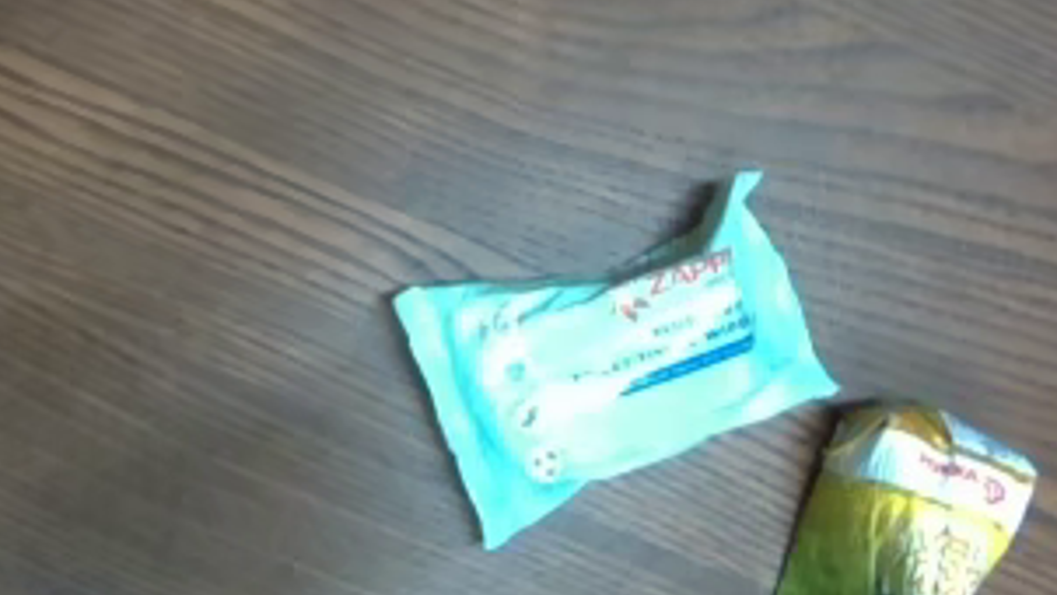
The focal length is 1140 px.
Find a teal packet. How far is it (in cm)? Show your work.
Position in the image: (589, 372)
Edge pixels: (441, 422), (791, 288)
Size in the image = √((791 − 441)² + (422 − 288)²) = 375 px
True size ≈ 12.3 cm
Distance = focal length × true size / size in the image = 1140 × 12.3 / 375 = 37.4 cm
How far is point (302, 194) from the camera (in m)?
0.375
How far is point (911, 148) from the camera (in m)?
0.395
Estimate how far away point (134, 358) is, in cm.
36.7
